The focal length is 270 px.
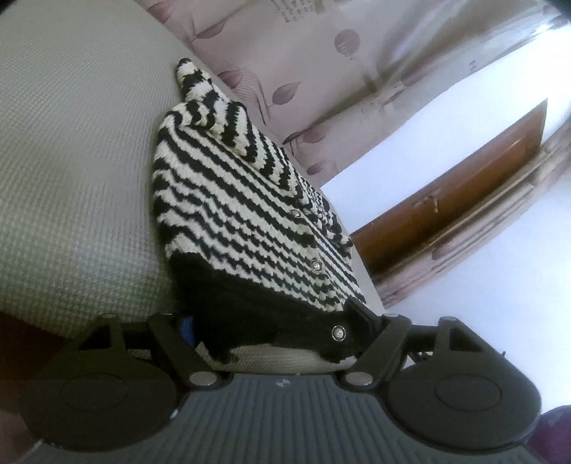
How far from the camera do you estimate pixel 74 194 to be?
10.1 centimetres

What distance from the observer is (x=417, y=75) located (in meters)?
0.609

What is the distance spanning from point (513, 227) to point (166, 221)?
85.42 inches

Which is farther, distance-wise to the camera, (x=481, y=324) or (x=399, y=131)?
(x=481, y=324)

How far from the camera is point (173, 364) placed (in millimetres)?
65

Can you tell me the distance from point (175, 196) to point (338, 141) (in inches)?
28.98

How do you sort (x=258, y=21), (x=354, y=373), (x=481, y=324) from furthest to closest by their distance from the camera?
(x=481, y=324), (x=258, y=21), (x=354, y=373)

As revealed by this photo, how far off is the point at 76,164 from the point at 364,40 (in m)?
0.751

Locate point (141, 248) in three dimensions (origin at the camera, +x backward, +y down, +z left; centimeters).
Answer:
(-13.1, 0.6, 7.7)

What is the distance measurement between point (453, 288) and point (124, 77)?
198.1 cm

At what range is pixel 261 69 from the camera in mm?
582

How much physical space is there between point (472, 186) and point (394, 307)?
3.160 ft

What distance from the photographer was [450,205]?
1321 millimetres

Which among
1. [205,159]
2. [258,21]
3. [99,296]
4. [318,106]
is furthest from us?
[318,106]

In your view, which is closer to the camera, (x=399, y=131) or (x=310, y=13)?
(x=310, y=13)

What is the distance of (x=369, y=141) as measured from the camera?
33.30 inches

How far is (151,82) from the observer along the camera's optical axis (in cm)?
23.2

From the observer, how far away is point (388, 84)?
2.105ft

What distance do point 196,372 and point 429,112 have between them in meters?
1.089

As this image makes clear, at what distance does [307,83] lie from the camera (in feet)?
2.128

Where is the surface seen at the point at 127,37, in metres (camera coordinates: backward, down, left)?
(-0.229, -0.263, 0.204)

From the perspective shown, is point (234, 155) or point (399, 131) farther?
point (399, 131)

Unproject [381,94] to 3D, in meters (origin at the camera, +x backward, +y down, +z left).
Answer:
(-0.655, -0.416, -0.284)
